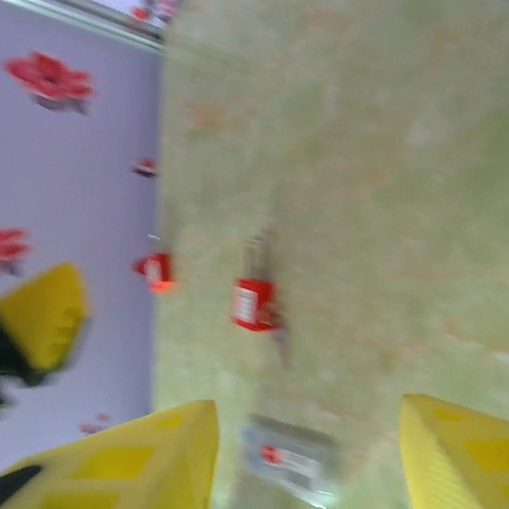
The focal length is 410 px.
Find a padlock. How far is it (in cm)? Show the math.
Position in the image: (253, 288)
Edges: (252, 330), (255, 237)
Apparent size = √((255 − 252)² + (330 − 237)²) = 93 px
Physical size ≈ 9.5 cm
Distance = focal length × physical size / apparent size = 410 × 9.5 / 93 = 41.9 cm
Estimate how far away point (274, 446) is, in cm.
35.3
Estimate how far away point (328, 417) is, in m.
0.327
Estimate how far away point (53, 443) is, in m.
0.625
